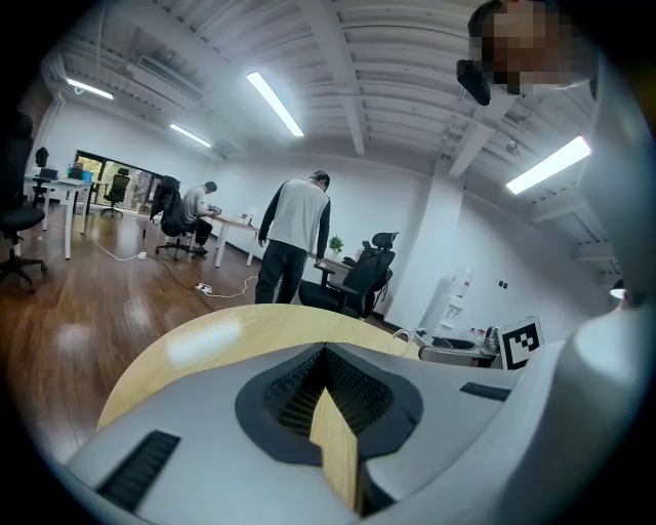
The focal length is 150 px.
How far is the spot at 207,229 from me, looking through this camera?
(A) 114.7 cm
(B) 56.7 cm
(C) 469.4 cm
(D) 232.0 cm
D
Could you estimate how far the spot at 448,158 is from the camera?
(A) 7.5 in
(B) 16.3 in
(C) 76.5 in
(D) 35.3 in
C
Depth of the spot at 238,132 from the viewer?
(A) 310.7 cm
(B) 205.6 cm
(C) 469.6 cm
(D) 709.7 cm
A
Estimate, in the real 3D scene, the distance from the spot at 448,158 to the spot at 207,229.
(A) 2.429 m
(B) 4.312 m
B
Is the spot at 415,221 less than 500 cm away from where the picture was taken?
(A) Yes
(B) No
A
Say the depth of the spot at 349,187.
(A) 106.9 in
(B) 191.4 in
A
